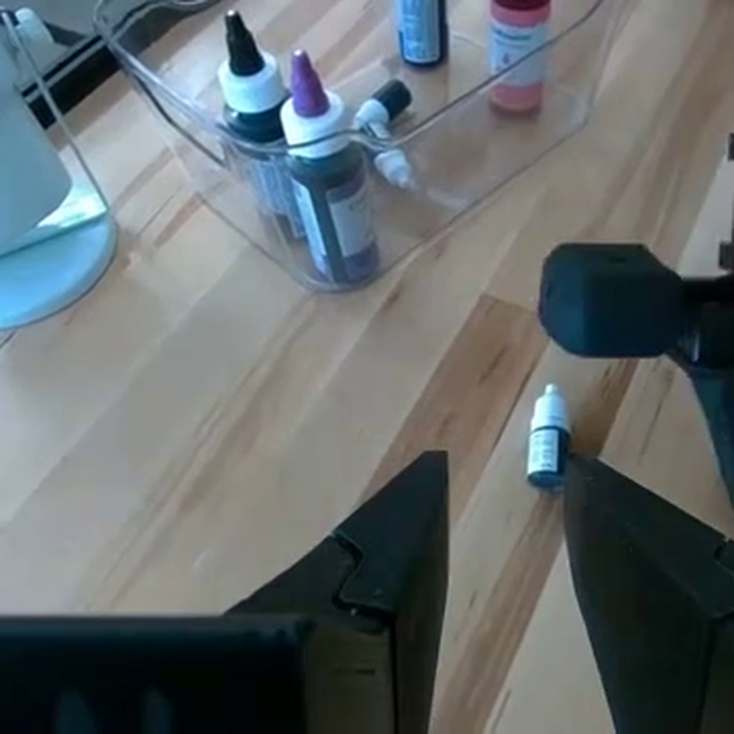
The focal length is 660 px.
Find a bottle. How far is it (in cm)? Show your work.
Pixel: (327, 162)
Edge pixels: (290, 173), (366, 161)
Size in pixels = sqrt((366 - 290)^2 + (173 - 161)^2) = 77 px
Actual size: about 3.5 cm
Depth = focal length * actual size / size in pixels = 660 * 3.5 / 77 = 30.0 cm
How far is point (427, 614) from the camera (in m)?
0.079
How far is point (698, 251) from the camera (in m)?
0.369
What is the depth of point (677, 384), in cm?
32.2
